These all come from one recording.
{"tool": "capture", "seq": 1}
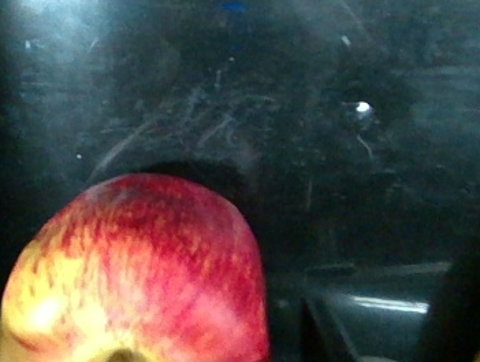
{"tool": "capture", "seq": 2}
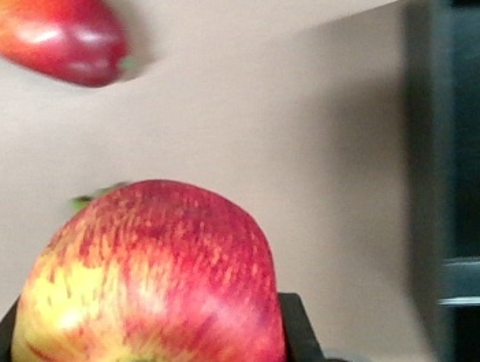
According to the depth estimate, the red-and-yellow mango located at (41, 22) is 12.1 in from the camera.
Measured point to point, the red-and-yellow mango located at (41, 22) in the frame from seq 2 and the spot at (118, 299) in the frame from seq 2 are 9.8 in apart.
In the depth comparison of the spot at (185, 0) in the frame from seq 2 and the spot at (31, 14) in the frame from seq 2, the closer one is the spot at (31, 14) in the frame from seq 2.
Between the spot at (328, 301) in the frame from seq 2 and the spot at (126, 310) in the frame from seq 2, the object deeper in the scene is the spot at (328, 301) in the frame from seq 2.
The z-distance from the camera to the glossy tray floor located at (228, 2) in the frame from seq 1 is 5.9 in.
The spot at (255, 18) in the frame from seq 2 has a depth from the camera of 14.1 in.
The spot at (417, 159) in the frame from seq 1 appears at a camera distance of 6.5 in.
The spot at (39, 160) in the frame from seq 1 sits 6.6 in from the camera.
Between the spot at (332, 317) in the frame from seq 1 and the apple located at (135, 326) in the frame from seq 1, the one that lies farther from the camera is the spot at (332, 317) in the frame from seq 1.
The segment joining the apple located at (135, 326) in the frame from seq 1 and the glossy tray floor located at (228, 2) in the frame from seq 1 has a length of 3.6 in.
